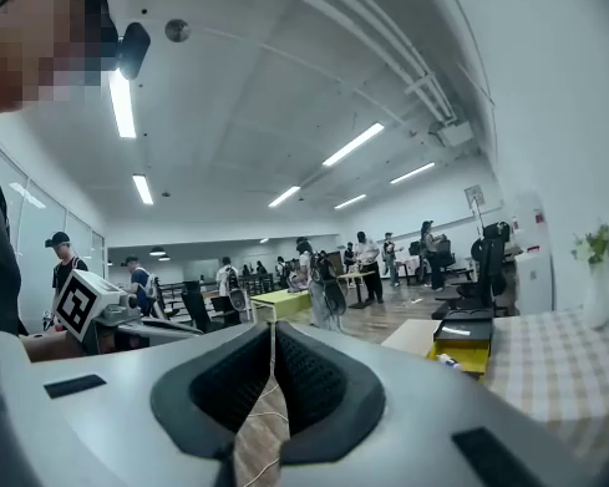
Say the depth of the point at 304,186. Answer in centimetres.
541.9

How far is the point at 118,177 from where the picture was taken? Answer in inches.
117.1

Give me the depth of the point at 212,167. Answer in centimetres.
386.5

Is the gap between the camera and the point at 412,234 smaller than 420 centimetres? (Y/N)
N

